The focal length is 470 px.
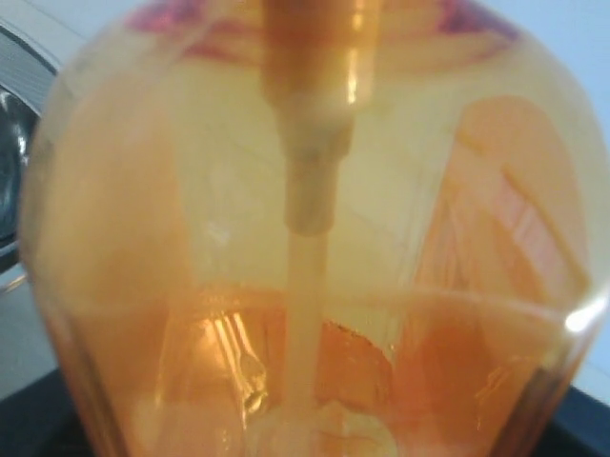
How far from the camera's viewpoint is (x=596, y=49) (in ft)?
1.171
